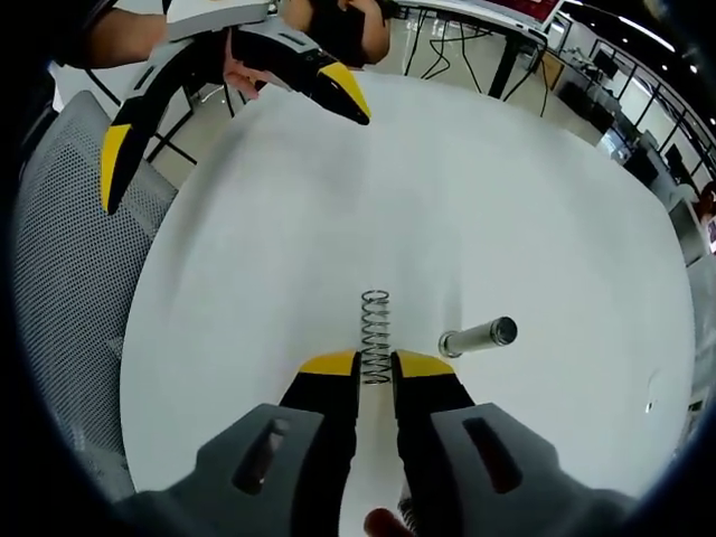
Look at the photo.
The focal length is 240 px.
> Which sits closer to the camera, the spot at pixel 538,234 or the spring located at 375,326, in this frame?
The spring located at 375,326 is nearer the lens.
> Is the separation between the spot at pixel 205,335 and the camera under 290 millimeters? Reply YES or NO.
YES
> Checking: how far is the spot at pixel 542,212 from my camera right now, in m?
I'd say 0.194 meters.
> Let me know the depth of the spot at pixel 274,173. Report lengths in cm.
I'd say 18.7 centimeters.
